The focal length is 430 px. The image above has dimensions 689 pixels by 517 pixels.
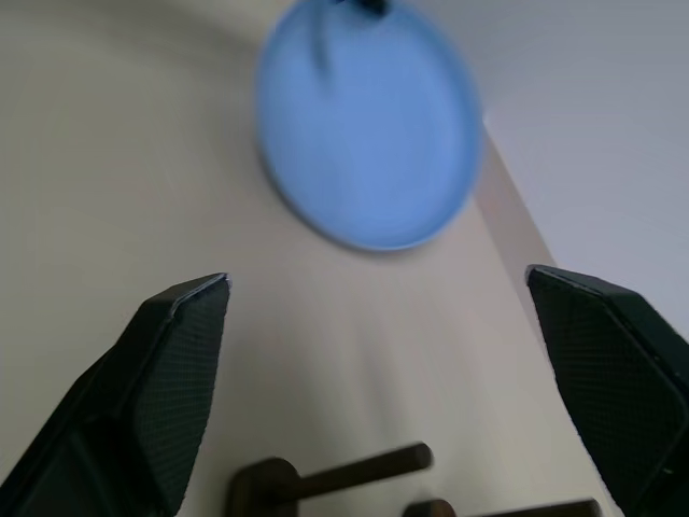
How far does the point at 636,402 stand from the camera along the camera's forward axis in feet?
0.215

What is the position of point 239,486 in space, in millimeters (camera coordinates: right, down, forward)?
(-40, 91, 168)

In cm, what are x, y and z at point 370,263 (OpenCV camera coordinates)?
(2.3, 0.4, 30.6)

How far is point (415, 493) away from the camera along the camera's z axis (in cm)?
22.8

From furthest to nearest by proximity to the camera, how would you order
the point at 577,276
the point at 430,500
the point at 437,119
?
the point at 437,119, the point at 430,500, the point at 577,276

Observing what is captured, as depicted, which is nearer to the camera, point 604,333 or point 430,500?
point 604,333

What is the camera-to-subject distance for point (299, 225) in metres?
0.275

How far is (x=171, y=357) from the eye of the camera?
0.228 ft

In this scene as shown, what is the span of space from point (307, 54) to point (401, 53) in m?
0.076

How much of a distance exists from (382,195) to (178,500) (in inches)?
10.69

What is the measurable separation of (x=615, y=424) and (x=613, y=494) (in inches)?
0.49

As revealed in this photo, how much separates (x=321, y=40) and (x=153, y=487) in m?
0.276

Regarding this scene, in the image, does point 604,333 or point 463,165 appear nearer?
point 604,333

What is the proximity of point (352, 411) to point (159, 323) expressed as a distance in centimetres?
17.8

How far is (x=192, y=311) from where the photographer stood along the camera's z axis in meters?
0.078

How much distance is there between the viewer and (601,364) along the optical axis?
7.4cm

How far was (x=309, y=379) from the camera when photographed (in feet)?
0.720

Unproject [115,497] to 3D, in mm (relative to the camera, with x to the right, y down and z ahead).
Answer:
(-32, 35, 61)

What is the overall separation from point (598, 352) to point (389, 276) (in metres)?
0.239

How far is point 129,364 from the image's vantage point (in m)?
0.063

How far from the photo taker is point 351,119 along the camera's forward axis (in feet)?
0.996

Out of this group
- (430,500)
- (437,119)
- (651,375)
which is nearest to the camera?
(651,375)

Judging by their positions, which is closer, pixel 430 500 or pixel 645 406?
pixel 645 406
